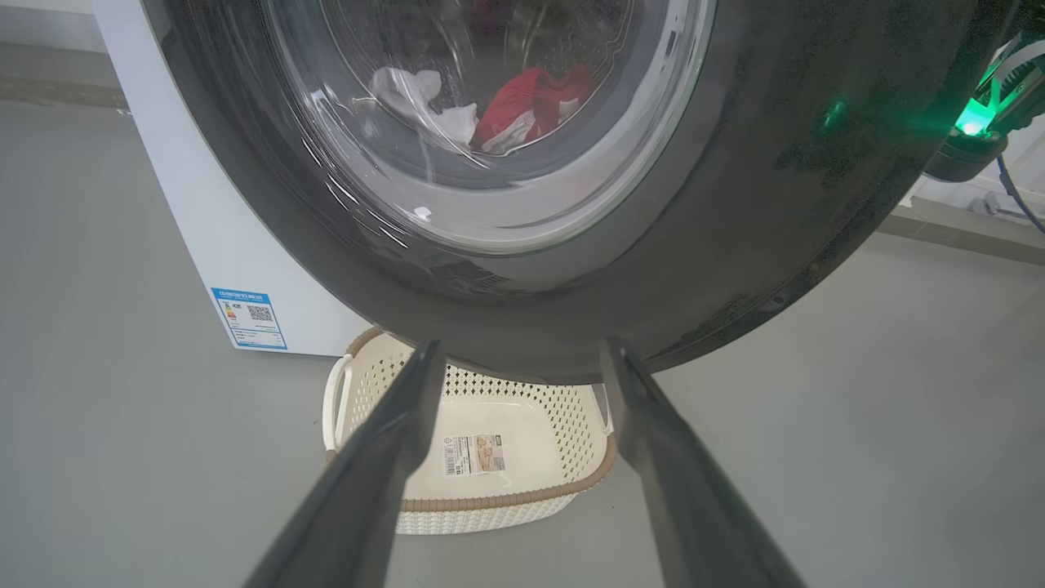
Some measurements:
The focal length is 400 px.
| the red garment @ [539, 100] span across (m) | 0.07 |
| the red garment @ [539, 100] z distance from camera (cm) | 44 |
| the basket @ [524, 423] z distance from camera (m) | 0.57 |
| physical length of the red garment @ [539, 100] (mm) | 143 |
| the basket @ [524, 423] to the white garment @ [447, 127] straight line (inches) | 16 |
